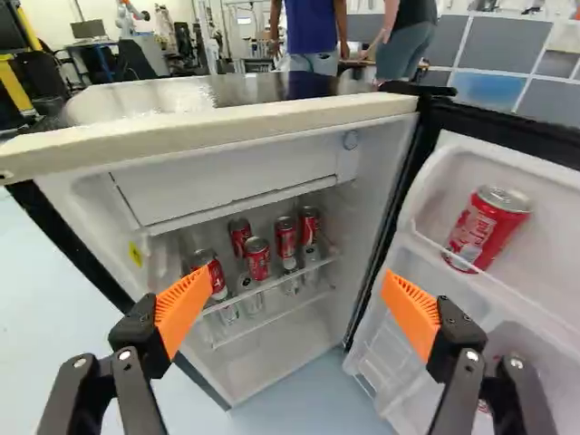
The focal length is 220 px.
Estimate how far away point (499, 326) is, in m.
0.266
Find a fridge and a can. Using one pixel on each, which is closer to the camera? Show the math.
Fridge: pixel (227, 127), depth ≈ 20.3 cm
Can: pixel (257, 259), depth ≈ 49.3 cm
Depths: 20.3 < 49.3
Closer to the camera: fridge
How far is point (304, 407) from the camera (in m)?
0.631
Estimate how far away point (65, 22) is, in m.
3.803
